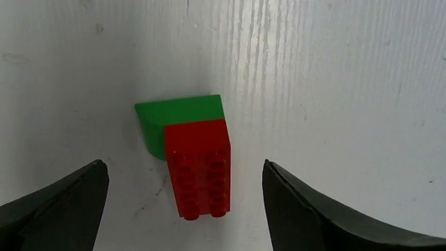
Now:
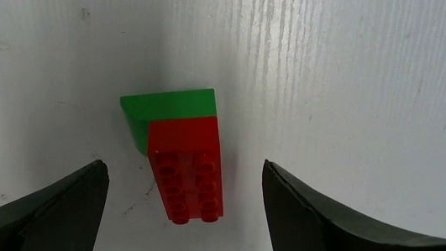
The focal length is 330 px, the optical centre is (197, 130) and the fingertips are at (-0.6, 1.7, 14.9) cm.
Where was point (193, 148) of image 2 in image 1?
[206, 148]
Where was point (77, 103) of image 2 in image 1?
[91, 111]
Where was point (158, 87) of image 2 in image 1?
[169, 94]
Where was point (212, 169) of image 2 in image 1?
[223, 166]
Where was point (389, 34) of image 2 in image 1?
[371, 43]
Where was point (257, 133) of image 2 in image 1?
[258, 134]
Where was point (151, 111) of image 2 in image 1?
[166, 116]
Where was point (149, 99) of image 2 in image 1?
[162, 105]
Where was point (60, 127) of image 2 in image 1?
[75, 133]
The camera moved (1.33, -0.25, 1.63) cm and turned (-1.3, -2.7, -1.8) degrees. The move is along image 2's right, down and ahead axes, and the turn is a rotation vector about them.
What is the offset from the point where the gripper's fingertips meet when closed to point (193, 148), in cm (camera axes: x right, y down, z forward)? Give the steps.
In image 1: (206, 148)
Lens distortion: small
Without the rotation = (206, 148) rotated by (1.3, 2.7, 1.8) degrees = (221, 141)
Disparity in x = 221 − 193 = 28 px
Pixels from centre = 221 − 197 = 24 px
Depth = (focal length × move right − pixels from centre × move ahead) / disparity = (330 × 1.33 − 24 × 1.63) / 28 = (438.9 − 39.12) / 28 = 399.78 / 28 = 14.3 cm
Right of the camera = (x − centre x) × depth / focal length = (193 − 197) × 14.3 / 330 = -0.2 cm
Down from the camera = (y − centre y) × depth / focal length = (148 − 130) × 14.3 / 330 = 0.8 cm
Offset = (right, down, depth) − fingertips = (-0.2, 0.8, 14.3) − (-0.6, 1.7, 14.9) = (0.4, -0.9, -0.6) cm
Is that point where the fingertips would close? maybe
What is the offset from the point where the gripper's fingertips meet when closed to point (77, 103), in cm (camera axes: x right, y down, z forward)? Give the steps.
In image 1: (91, 111)
Lens distortion: small
Without the rotation = (91, 111) rotated by (1.3, 2.7, 1.8) degrees = (109, 101)
Disparity in x = 109 − 77 = 32 px
Pixels from centre = 109 − 197 = -88 px
Depth = (focal length × move right − pixels from centre × move ahead) / disparity = (330 × 1.33 − (-88) × 1.63) / 32 = (438.9 − (-143.44)) / 32 = 582.34 / 32 = 18.2 cm
Right of the camera = (x − centre x) × depth / focal length = (77 − 197) × 18.2 / 330 = -6.6 cm
Down from the camera = (y − centre y) × depth / focal length = (103 − 130) × 18.2 / 330 = -1.5 cm
Offset = (right, down, depth) − fingertips = (-6.6, -1.5, 18.2) − (-0.6, 1.7, 14.9) = (-6.0, -3.2, 3.3) cm
Is that point where the fingertips would close? no
